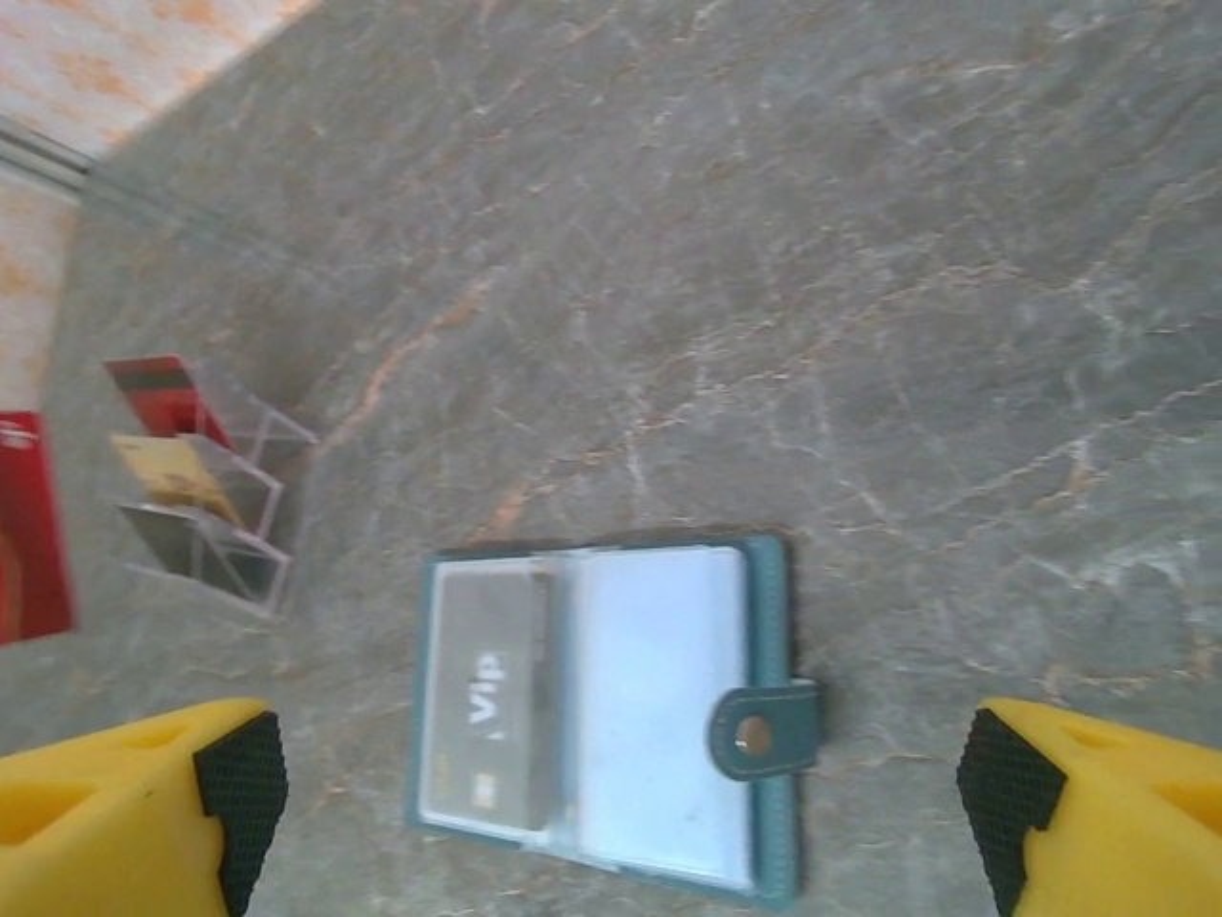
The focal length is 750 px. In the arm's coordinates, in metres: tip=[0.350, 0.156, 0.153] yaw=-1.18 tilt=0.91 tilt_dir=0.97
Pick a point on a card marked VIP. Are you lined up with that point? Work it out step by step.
Card marked VIP: at (487, 698)
Where the gripper would land if lowered vertically: (915, 692)
Offset right in the picture ≈ -0.146 m
Offset up in the picture ≈ -0.005 m
Picture right, in the arm's axes = (cos(yaw), sin(yaw)) = (cos(-1.18), sin(-1.18)) = (0.381, -0.925)
Picture up, in the arm's axes = (-sin(yaw), cos(yaw)) = (0.925, 0.381)
Move = offset right * picture right + offset up * picture up = -0.146 * (0.381, -0.925) + (-0.005) * (0.925, 0.381) = (-0.060, 0.133) m
Goal = tip + move = (0.350, 0.156) + (-0.060, 0.133) = (0.290, 0.289) m
Length of the move = sqrt((-0.060)^2 + 0.133^2) = 0.146 m
Lined up (within 0.02 m)? 0.146 >= 0.02, so no
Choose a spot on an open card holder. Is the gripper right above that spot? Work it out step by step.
Open card holder: at (650, 688)
Where the gripper would land if lowered vertically: (915, 692)
Offset right in the picture ≈ -0.077 m
Offset up in the picture ≈ -0.001 m
Picture right, in the arm's axes = (cos(yaw), sin(yaw)) = (cos(-1.18), sin(-1.18)) = (0.381, -0.925)
Picture up, in the arm's axes = (-sin(yaw), cos(yaw)) = (0.925, 0.381)
Move = offset right * picture right + offset up * picture up = -0.077 * (0.381, -0.925) + (-0.001) * (0.925, 0.381) = (-0.030, 0.071) m
Goal = tip + move = (0.350, 0.156) + (-0.030, 0.071) = (0.320, 0.227) m
Length of the move = sqrt((-0.030)^2 + 0.071^2) = 0.077 m
Lined up (within 0.02 m)? 0.077 >= 0.02, so no
